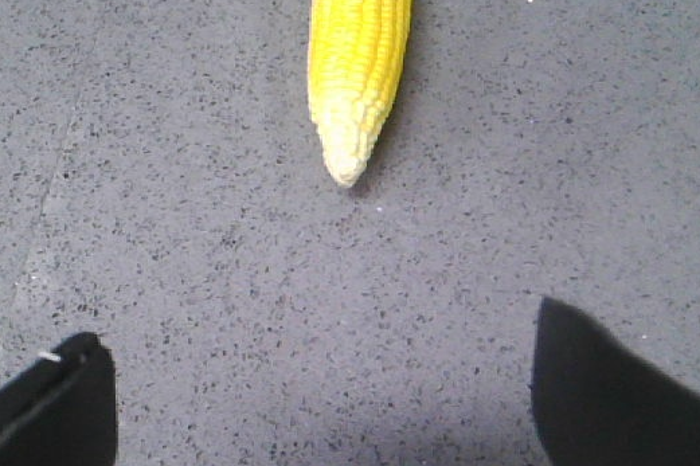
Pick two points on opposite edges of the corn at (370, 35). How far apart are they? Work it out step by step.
True span: about 4.3 cm
Endpoints: (311, 31), (406, 39)
Span in pixels = sqrt((406 - 311)^2 + (39 - 31)^2) = 95 px
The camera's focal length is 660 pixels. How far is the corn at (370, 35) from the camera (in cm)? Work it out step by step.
Depth = focal length * true span / span in pixels = 660 * 4.3 / 95 = 29.9 cm
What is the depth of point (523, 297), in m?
0.269
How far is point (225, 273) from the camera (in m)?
0.277
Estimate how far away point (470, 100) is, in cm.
32.3
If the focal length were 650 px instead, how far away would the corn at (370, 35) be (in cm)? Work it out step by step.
Depth = focal length * true span / span in pixels = 650 * 4.3 / 95 = 29.4 cm
